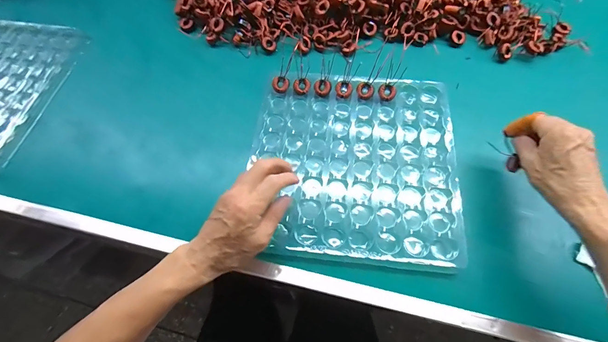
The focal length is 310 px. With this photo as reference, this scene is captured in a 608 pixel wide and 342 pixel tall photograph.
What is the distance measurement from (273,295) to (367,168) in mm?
334

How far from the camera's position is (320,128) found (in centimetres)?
46.8

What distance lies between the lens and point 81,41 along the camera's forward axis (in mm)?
565

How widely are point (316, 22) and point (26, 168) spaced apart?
0.524 meters

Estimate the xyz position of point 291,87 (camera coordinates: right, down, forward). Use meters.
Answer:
(-0.021, -0.135, 0.493)

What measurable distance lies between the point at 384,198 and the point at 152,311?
0.999 feet

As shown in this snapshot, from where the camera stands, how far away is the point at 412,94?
0.490 metres

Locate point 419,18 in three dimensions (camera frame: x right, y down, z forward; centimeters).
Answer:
(20.0, -26.4, 53.1)

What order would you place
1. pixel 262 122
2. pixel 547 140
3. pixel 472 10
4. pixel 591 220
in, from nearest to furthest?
pixel 591 220, pixel 547 140, pixel 262 122, pixel 472 10

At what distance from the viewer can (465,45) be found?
54.6 cm

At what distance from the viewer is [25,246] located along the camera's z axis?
2.301 ft

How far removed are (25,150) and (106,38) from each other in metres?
0.236

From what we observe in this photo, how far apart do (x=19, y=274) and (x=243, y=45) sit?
0.805 metres

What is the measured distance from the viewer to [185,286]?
310 mm

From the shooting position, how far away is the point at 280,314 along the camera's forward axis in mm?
587

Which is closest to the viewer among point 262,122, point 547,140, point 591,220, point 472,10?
point 591,220

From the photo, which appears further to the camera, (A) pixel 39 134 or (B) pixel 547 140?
(A) pixel 39 134

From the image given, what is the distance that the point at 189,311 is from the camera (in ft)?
3.318

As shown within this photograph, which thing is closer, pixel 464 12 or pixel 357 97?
pixel 357 97

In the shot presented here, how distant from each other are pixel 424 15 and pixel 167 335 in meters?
1.110

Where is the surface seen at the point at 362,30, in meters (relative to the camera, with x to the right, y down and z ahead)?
(0.105, -0.252, 0.551)

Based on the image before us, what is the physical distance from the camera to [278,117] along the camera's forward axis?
18.79 inches

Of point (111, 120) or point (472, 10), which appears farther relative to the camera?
point (472, 10)
